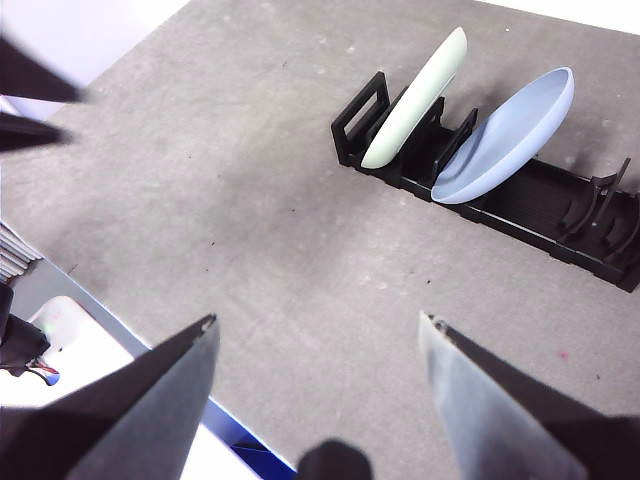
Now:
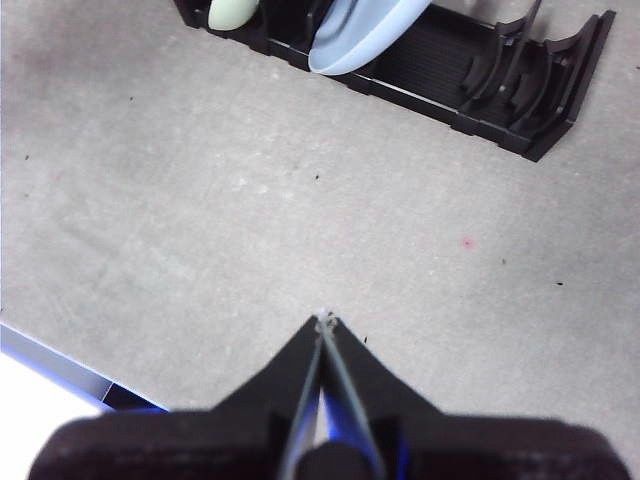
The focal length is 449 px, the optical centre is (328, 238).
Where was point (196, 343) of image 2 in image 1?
[313, 404]
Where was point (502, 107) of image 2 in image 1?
[597, 243]
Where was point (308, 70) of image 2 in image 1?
[429, 200]
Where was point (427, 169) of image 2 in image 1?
[526, 287]
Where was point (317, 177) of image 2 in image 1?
[429, 282]
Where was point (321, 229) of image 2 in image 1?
hidden
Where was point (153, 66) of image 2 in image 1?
[312, 190]
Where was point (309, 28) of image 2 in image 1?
[434, 171]
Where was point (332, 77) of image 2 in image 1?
[448, 206]
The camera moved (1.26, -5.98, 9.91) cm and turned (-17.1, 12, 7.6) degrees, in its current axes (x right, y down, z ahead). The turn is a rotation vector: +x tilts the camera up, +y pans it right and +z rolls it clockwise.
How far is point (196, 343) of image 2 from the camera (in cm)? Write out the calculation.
Same point in image 1: (313, 404)
Lens distortion: small
Corrected for the turn = (313, 404) rotated by (17.1, -12, -7.6) degrees = (233, 272)
Shift in y = 272 - 343 = -71 px
Pixels from centre = 272 - 238 = 34 px
Depth = (focal length * move down - pixels from centre * move ahead) / shift = (449 * (-5.98) - 34 * 9.91) / (-71) = (-2685.02 - 336.94) / (-71) = -3021.96 / (-71) = 42.6 cm
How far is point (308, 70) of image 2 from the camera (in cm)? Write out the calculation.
Same point in image 1: (429, 200)
Lens distortion: small
Corrected for the turn = (429, 200) rotated by (17.1, -12, -7.6) degrees = (321, 52)
Shift in y = 52 - 70 = -18 px
Pixels from centre = 52 - 238 = -186 px
Depth = (focal length * move down - pixels from centre * move ahead) / shift = (449 * (-5.98) - (-186) * 9.91) / (-18) = (-2685.02 - (-1843.26)) / (-18) = -841.76 / (-18) = 46.8 cm
